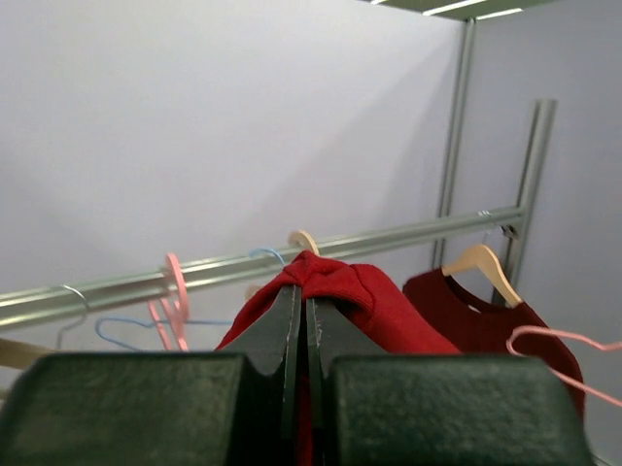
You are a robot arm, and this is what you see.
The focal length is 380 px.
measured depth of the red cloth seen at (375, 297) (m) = 0.115
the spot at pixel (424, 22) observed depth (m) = 0.903
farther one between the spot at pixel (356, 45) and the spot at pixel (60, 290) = spot at pixel (356, 45)
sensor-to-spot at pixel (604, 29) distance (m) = 0.711
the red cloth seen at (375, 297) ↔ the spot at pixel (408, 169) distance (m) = 0.949
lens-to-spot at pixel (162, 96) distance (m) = 0.665
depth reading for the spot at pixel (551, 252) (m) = 0.845
